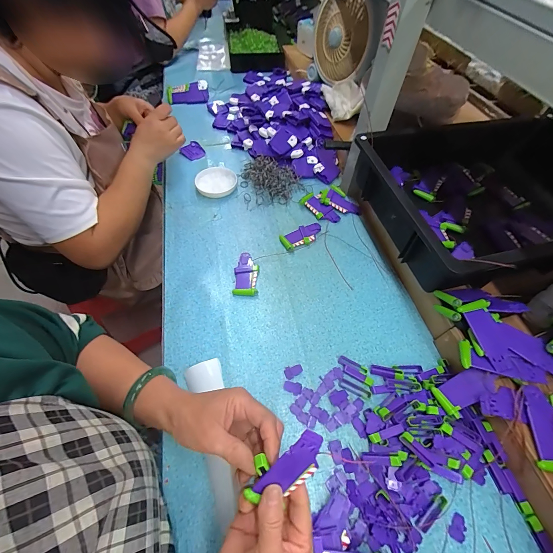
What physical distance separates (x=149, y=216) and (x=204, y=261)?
0.334 metres

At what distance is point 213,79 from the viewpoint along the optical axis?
1.009 metres

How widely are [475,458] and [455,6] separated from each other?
561 mm

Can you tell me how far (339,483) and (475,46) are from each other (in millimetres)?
572

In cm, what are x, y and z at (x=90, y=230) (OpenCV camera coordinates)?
(-34.0, -8.5, 51.5)

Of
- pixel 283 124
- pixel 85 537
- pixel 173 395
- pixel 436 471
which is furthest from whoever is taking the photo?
pixel 283 124

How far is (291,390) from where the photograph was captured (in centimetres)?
40.6

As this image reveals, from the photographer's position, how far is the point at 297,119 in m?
0.704

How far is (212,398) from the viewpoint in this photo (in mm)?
293

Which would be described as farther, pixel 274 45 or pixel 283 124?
pixel 274 45

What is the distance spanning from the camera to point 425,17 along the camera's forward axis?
1.280 feet

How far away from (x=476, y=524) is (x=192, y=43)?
5.213 feet

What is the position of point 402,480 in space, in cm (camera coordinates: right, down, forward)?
(14.9, 24.1, 33.3)

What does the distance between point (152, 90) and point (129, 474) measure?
1.322 m

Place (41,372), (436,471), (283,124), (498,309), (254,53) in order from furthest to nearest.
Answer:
(254,53)
(283,124)
(498,309)
(436,471)
(41,372)

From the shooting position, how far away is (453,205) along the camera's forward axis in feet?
1.690

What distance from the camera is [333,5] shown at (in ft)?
2.269

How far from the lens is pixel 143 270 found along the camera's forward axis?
0.752 meters

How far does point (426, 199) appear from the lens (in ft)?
1.763

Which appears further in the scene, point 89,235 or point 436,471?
point 89,235

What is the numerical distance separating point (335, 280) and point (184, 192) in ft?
1.293

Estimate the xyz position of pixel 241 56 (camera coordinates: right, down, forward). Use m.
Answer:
(-0.124, -0.780, 1.000)

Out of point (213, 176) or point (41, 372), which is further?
point (213, 176)
